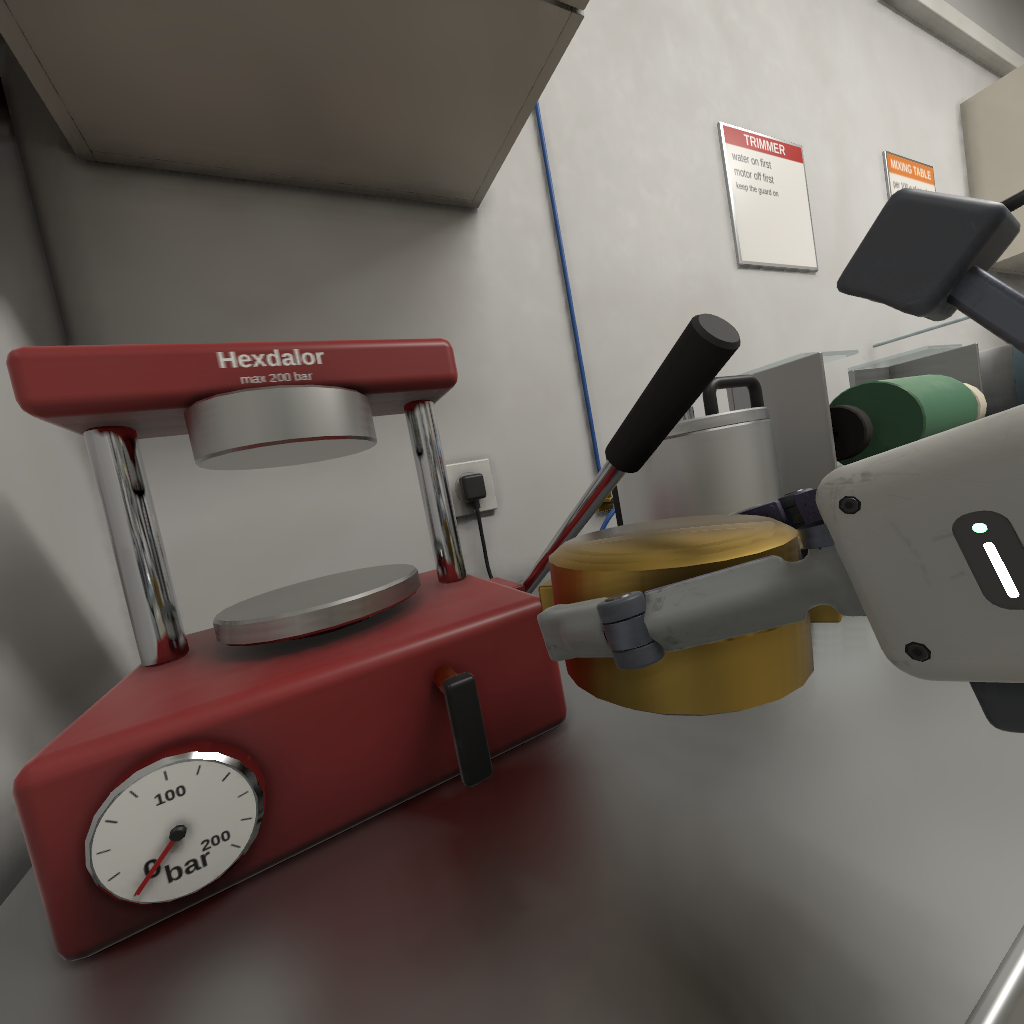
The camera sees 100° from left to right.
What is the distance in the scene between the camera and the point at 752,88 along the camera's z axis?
1026 millimetres

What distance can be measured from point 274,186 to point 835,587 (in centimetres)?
77.0

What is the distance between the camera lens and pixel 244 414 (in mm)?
254

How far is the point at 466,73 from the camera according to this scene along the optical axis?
0.47 m

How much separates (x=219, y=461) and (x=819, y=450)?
679 millimetres

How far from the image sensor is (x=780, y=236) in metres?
1.05

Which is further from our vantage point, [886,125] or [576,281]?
[886,125]

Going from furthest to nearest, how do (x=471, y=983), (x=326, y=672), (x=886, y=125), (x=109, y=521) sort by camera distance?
(x=886, y=125), (x=109, y=521), (x=326, y=672), (x=471, y=983)

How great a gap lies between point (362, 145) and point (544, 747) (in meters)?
0.70

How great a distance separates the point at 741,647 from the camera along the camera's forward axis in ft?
0.47

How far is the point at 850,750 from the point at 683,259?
978 millimetres

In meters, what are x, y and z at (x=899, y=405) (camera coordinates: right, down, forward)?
(0.562, -0.154, 0.621)

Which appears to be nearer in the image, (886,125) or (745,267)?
(745,267)

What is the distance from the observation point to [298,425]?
263mm

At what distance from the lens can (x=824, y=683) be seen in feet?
0.92

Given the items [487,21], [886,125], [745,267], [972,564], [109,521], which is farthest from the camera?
[886,125]

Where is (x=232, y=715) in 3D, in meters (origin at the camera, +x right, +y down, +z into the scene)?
(-0.132, 0.096, 0.203)

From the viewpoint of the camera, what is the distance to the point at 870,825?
177 millimetres

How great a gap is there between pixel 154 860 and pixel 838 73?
200.3cm

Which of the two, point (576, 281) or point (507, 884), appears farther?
point (576, 281)

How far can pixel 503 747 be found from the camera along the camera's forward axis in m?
0.26

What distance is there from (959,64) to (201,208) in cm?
255.3

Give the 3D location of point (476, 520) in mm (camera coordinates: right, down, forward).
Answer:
(-58, 14, 696)
